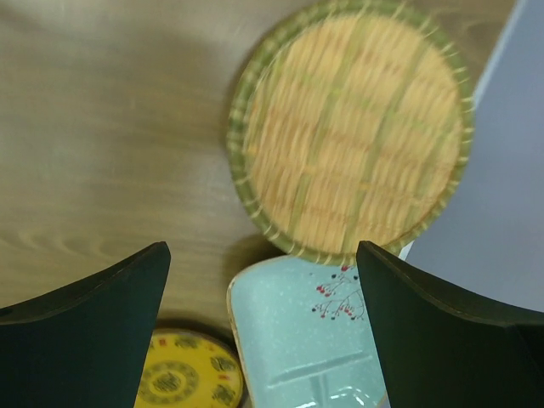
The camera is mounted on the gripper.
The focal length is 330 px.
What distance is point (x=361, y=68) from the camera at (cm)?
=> 22.3 cm
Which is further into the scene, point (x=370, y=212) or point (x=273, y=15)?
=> point (x=370, y=212)
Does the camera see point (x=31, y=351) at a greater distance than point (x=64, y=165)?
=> no
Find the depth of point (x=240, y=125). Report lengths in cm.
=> 20.5 cm
